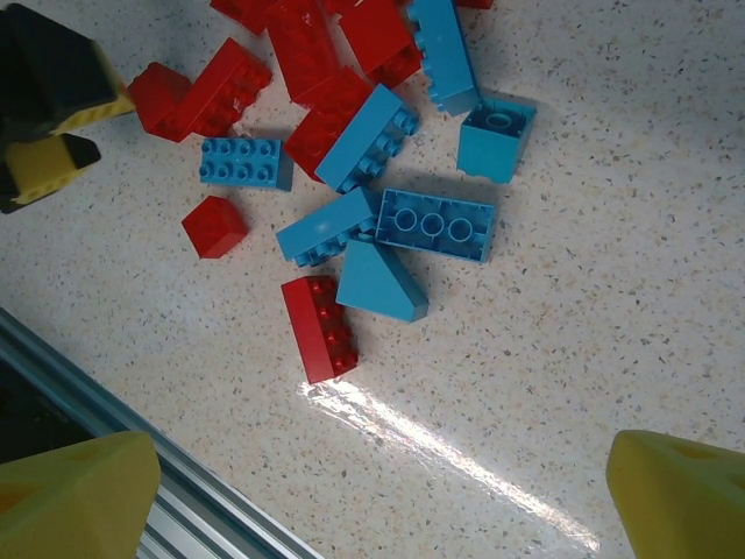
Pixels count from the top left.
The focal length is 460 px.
remaining end effector advance to the red lego at 330,355 - 6.2 in.
measured fingertip distance to the blue brick at 374,136 - 7.9 in.
the red lego at 330,355 L-R distance from jaws - Left by 1.1 in.
